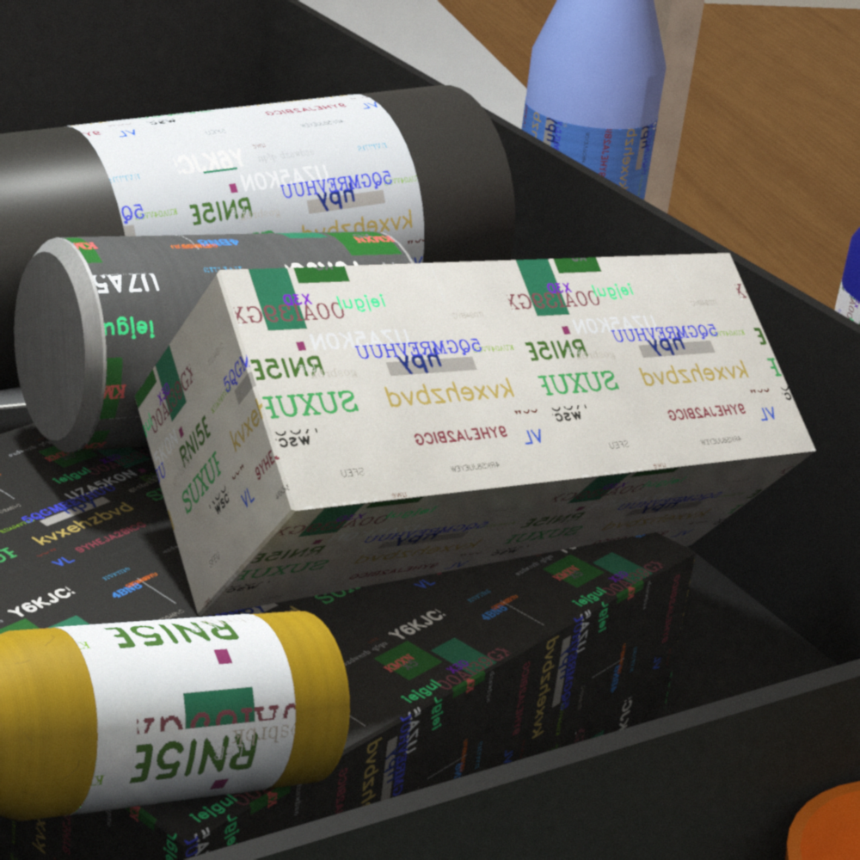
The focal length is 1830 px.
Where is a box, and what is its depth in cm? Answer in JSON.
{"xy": [457, 417], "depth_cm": 50.1}
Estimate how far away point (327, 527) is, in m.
0.481
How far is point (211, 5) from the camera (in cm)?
92.2
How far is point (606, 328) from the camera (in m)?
0.544
